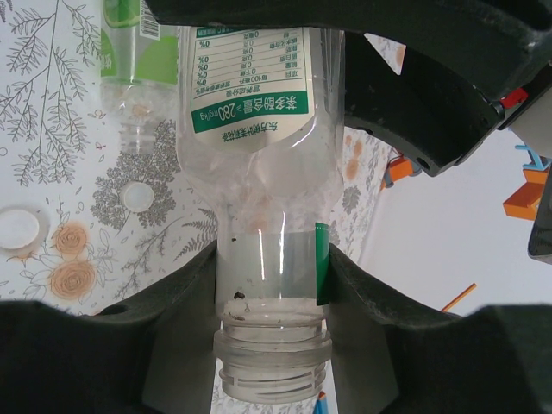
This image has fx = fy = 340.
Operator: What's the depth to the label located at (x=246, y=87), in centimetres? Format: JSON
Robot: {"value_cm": 10.9}
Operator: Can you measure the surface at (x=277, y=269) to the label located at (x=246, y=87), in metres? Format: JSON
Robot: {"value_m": 0.059}
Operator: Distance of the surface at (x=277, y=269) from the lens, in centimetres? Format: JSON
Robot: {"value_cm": 11.0}
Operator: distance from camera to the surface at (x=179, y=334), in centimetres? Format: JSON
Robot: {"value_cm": 7.7}
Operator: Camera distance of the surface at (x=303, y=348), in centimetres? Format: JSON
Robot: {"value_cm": 10.5}
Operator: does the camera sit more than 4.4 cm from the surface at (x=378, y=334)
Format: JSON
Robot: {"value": true}
